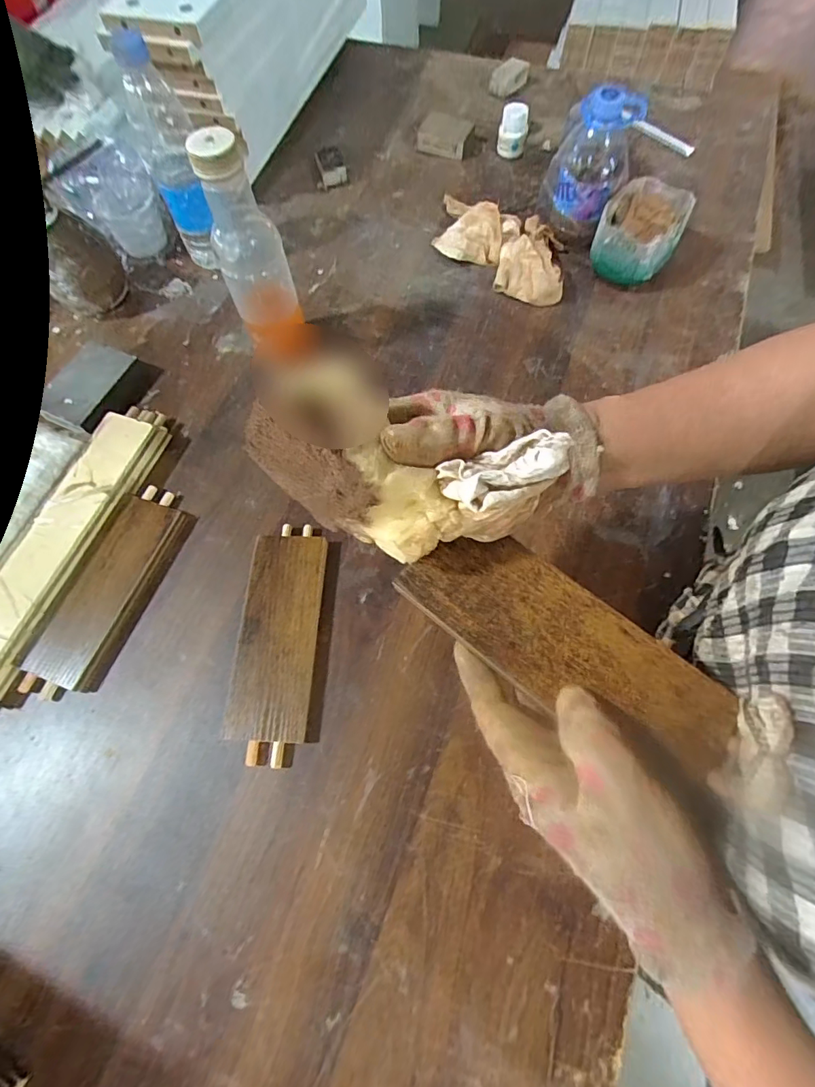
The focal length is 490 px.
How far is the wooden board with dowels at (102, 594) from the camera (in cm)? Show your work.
Endpoints: (177, 503), (52, 697)
Real span ≈ 21.1 cm
Apparent span = sqrt((177 - 52)^2 + (697 - 503)^2) = 231 px
Distance from the camera = focal length * real span / apparent span = 490 * 21.1 / 231 = 44.8 cm
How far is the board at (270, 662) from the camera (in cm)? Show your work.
Endpoints: (289, 524), (259, 767)
Real span ≈ 21.2 cm
Apparent span = sqrt((289 - 259)^2 + (767 - 524)^2) = 245 px
Distance from the camera = focal length * real span / apparent span = 490 * 21.2 / 245 = 42.4 cm
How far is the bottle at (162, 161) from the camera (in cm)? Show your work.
Endpoints: (125, 27), (214, 273)
Real span ≈ 28.5 cm
Apparent span = sqrt((214 - 125)^2 + (273 - 27)^2) = 262 px
Distance from the camera = focal length * real span / apparent span = 490 * 28.5 / 262 = 53.3 cm
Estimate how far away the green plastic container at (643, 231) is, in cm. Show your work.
Endpoints: (660, 180), (619, 286)
Real span ≈ 13.3 cm
Apparent span = sqrt((660 - 619)^2 + (286 - 180)^2) = 114 px
Distance from the camera = focal length * real span / apparent span = 490 * 13.3 / 114 = 57.2 cm
